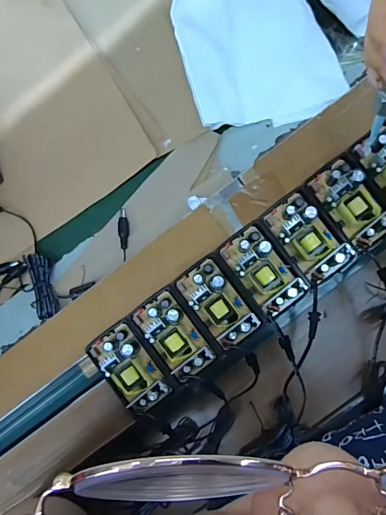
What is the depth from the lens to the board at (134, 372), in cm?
32.4
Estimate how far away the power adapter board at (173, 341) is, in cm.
32.2
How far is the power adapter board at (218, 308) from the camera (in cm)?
32.1
